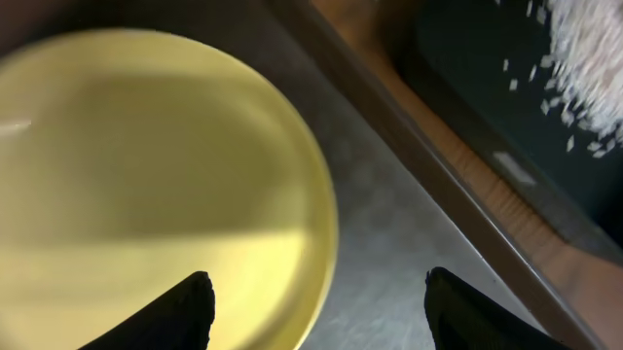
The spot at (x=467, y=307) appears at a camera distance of 2.7 inches.
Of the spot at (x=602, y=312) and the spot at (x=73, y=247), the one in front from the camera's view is the spot at (x=73, y=247).
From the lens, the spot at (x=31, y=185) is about 6.2 inches away.
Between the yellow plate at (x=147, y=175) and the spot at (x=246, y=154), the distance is 2.1 inches.
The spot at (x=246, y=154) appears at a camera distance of 6.6 inches.
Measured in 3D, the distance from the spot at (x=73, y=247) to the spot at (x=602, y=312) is 11.8 inches.
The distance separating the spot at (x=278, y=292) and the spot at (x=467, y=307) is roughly 4.6 inches.
